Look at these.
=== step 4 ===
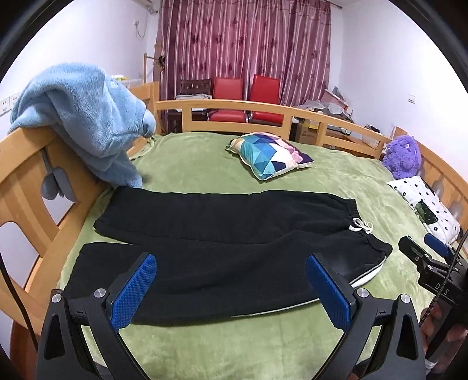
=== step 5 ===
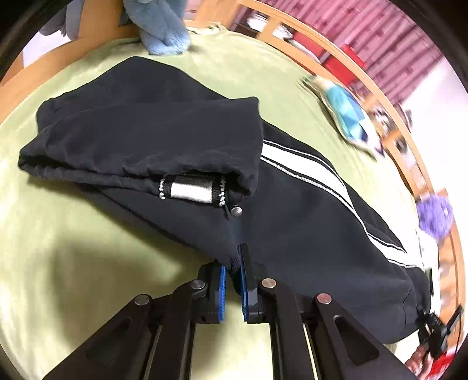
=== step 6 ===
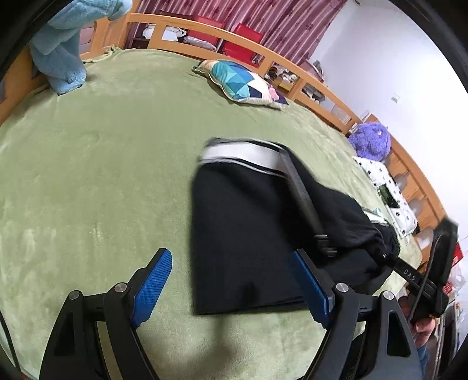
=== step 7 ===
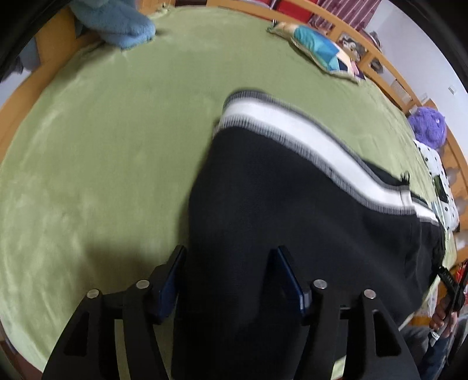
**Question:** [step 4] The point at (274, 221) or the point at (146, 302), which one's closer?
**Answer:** Depth-wise, of the point at (146, 302) and the point at (274, 221), the nearer is the point at (146, 302).

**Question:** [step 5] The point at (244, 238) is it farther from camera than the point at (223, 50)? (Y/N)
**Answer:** N

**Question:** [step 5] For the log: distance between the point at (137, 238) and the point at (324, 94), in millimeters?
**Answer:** In the real scene, the point at (137, 238) and the point at (324, 94) are separated by 649 mm, point to point.

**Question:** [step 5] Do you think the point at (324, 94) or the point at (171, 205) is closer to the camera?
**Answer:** Checking the point at (324, 94) against the point at (171, 205), the one with less depth is the point at (171, 205).

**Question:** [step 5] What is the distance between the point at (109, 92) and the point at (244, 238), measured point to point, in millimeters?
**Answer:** distance from the point at (109, 92) to the point at (244, 238) is roughly 226 mm

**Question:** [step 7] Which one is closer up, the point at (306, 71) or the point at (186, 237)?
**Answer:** From the camera's viewpoint, the closer of the point at (306, 71) and the point at (186, 237) is the point at (186, 237).

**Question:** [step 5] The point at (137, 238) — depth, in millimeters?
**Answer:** The distance from the camera to the point at (137, 238) is 120 mm.

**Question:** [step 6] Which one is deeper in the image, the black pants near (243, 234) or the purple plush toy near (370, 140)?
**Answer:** Ranking the purple plush toy near (370, 140) and the black pants near (243, 234) by depth, the farther comes out as the purple plush toy.

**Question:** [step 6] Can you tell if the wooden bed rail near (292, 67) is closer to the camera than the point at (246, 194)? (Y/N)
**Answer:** N

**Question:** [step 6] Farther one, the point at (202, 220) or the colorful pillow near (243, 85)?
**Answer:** Depth comparison of the point at (202, 220) and the colorful pillow near (243, 85): the farther is the colorful pillow near (243, 85).

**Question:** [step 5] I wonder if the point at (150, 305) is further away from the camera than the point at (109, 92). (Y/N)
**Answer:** N

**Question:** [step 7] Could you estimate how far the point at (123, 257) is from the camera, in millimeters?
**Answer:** From where the picture was taken, the point at (123, 257) is about 116 mm away.

